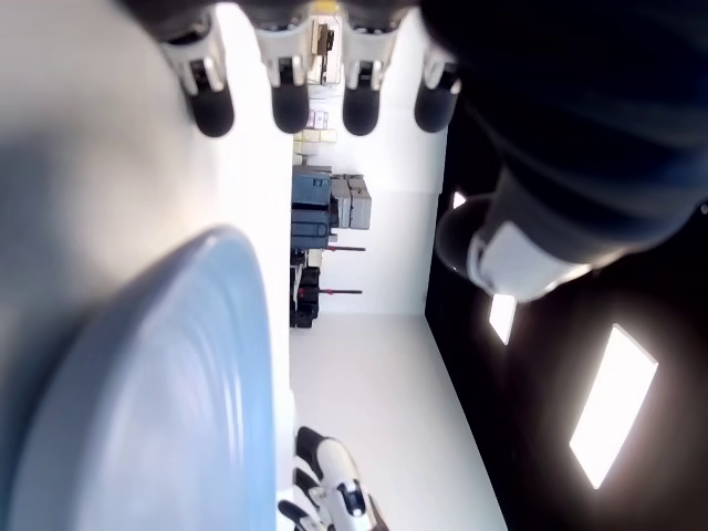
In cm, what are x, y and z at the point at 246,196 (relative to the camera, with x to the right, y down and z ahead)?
(-5.7, -3.9, 24.7)

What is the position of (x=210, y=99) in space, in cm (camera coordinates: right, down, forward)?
(-3.8, -4.5, 11.3)

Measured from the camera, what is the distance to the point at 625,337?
2490 millimetres

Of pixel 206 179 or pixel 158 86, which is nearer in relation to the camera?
pixel 158 86

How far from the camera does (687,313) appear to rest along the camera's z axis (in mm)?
2306

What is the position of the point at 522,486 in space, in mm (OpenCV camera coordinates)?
(1638, 2093, 3793)

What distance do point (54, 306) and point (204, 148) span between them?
10.1cm

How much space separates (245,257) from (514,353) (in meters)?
4.604

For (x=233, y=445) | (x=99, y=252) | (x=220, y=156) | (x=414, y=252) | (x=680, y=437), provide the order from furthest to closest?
(x=414, y=252)
(x=680, y=437)
(x=220, y=156)
(x=233, y=445)
(x=99, y=252)

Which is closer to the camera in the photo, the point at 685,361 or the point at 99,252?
the point at 99,252

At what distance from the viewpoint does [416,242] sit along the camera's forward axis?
6.093 metres

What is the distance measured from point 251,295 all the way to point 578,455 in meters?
3.245

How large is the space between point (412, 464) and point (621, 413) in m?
2.318

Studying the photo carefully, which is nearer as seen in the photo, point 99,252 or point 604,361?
point 99,252

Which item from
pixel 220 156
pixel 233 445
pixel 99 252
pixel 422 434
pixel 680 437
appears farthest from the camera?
pixel 422 434

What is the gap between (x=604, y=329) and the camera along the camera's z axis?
304.5cm

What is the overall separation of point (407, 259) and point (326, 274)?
1117mm

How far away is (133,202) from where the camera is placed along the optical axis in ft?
0.321

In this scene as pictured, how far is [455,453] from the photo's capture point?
4.356m

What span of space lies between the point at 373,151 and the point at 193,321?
5.384 m

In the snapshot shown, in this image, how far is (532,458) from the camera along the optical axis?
12.253 feet

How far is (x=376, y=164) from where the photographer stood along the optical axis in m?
5.417

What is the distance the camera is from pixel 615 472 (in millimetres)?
2634
